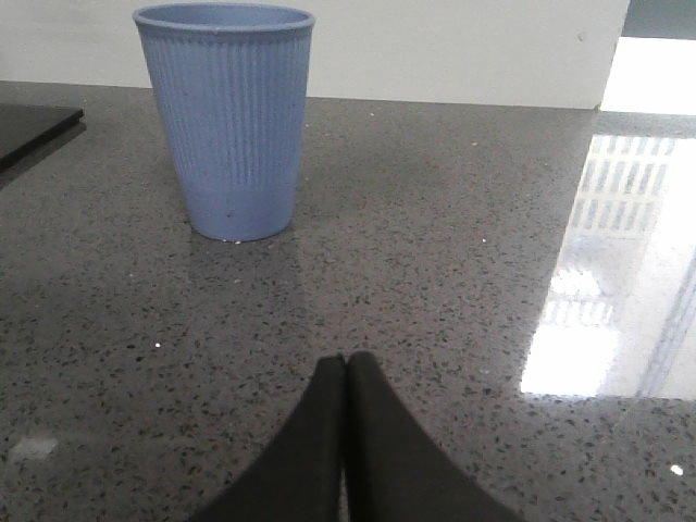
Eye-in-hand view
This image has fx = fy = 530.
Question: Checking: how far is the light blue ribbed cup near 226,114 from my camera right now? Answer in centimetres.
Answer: 22cm.

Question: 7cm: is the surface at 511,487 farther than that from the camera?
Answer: Yes.

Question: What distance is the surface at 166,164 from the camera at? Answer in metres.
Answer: 0.37m.

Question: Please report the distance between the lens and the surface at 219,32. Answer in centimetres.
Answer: 20cm.

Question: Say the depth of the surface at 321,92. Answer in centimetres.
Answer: 54cm.

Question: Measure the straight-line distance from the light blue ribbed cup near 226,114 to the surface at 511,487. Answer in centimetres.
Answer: 17cm.

